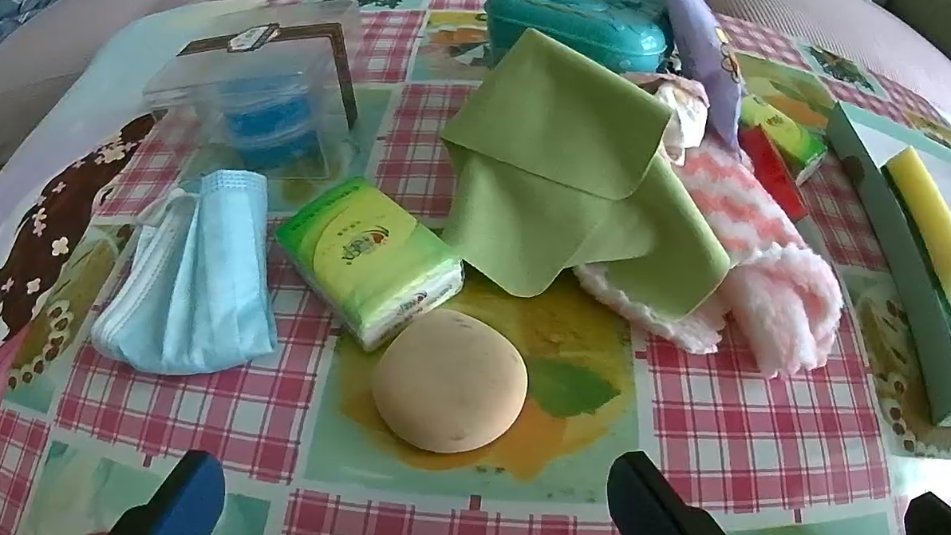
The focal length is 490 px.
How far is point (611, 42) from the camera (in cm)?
15.5
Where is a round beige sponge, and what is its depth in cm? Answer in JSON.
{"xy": [451, 382], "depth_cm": 15.6}
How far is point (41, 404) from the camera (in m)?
0.18
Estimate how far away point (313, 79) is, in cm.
21.5
